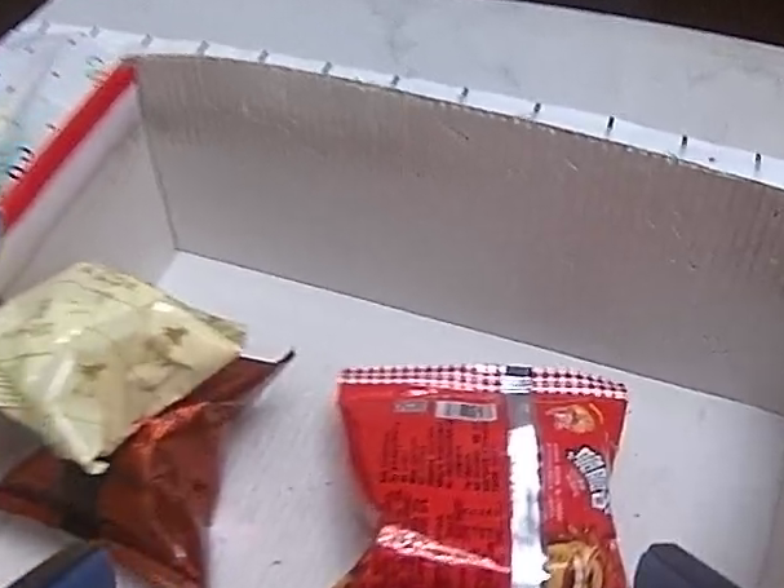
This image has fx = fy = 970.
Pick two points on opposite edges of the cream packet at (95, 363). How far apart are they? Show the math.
Real span ≈ 5.4 cm
Edge pixels: (32, 288), (143, 419)
Span in pixels = √((143 − 32)² + (419 − 288)²) = 172 px
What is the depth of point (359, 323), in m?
0.395
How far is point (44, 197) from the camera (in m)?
0.316
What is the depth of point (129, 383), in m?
0.292
